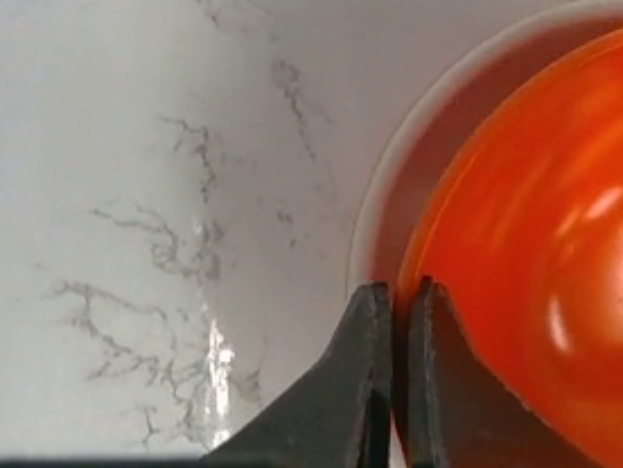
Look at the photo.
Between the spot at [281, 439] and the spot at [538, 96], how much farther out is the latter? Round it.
2 inches
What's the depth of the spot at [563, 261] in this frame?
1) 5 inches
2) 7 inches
2
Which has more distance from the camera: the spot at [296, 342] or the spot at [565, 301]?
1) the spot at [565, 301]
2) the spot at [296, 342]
2
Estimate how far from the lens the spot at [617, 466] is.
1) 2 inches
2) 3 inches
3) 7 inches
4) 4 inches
3
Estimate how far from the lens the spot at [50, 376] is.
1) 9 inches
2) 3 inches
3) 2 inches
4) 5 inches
1
